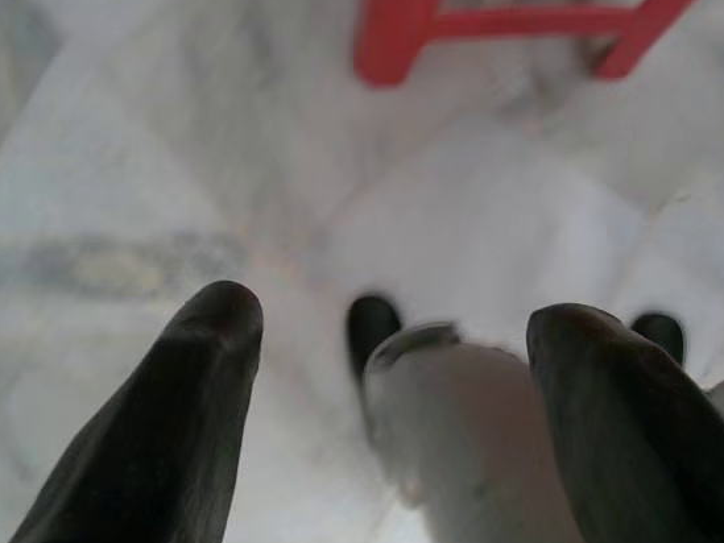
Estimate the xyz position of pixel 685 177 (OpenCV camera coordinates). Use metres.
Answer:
(0.392, -0.115, 0.656)

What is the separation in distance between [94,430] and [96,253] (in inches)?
25.40

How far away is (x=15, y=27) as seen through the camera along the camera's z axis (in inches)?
25.15

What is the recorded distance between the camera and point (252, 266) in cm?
63.9

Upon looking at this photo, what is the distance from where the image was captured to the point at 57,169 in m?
0.637

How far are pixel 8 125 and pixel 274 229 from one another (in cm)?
34.3

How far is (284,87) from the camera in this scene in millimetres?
642

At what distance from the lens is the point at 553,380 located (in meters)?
0.091

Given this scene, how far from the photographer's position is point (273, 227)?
639 mm

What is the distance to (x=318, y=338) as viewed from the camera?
639 mm

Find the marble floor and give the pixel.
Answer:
(129,170)

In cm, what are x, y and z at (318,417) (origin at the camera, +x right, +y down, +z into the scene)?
(-5.4, 17.5, 63.7)

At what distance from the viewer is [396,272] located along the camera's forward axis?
2.108ft

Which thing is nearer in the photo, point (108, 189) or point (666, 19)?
point (666, 19)

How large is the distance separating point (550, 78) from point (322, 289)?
0.374 m

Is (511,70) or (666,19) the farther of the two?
(511,70)

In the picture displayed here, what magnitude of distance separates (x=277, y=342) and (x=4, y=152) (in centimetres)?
39.9
